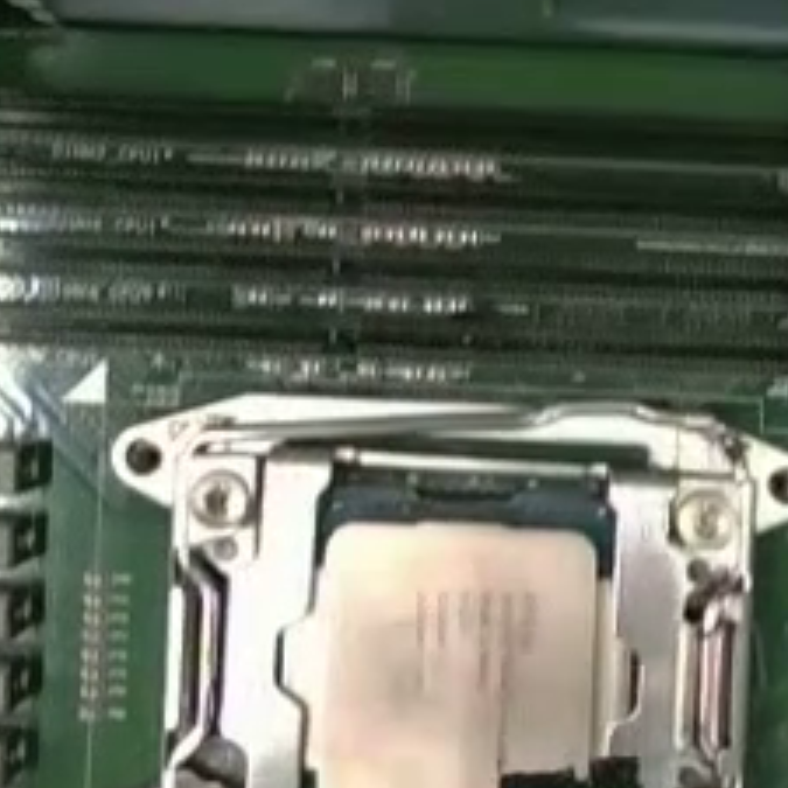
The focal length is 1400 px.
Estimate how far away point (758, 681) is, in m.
0.203
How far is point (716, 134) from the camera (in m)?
0.203
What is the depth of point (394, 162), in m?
0.203
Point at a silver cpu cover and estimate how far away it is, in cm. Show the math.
Pixel: (537, 604)
Opposite edges: (169, 657), (743, 679)
Size in the image = √((743 − 169)² + (679 − 657)²) = 574 px
True size ≈ 8.2 cm
Depth = focal length × true size / size in the image = 1400 × 8.2 / 574 = 20.0 cm
